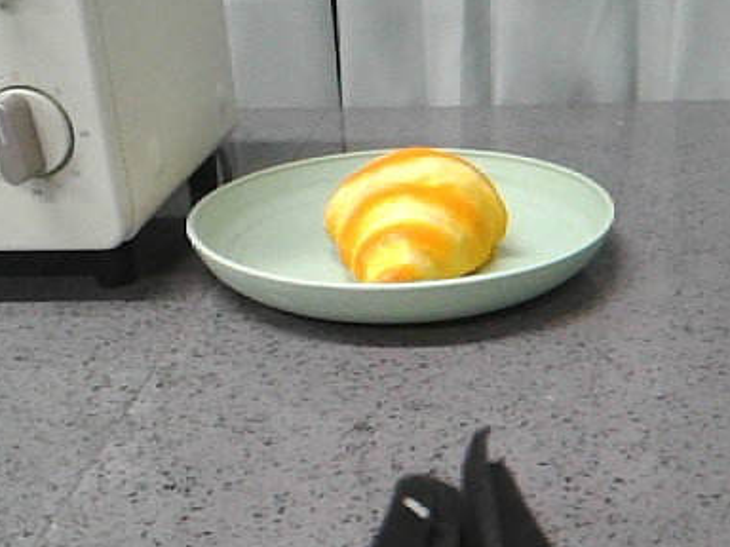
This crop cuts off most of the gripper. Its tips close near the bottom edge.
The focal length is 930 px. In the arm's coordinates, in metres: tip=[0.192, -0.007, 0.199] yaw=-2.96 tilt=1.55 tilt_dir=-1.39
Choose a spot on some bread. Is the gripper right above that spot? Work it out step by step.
Bread: pixel (417, 213)
Spot straight below the gripper: below the image
Gap right in the image ~ -0.017 m
Gap up in the image ~ 0.279 m
Image right, in the arm's axes = (cos(yaw), sin(yaw)) = (cos(-2.96), sin(-2.96)) = (-0.984, -0.181)
Image up, in the arm's axes = (-sin(yaw), cos(yaw)) = (0.181, -0.984)
Move = gap right * image right + gap up * image up = -0.017 * (-0.984, -0.181) + 0.279 * (0.181, -0.984) = (0.067, -0.271) m
Goal = tip + move = (0.192, -0.007) + (0.067, -0.271) = (0.259, -0.278) m
Distance to move = sqrt(0.067**2 + (-0.271)**2) = 0.279 m
Lined up (within 0.02 m)? 0.279 >= 0.02, so no
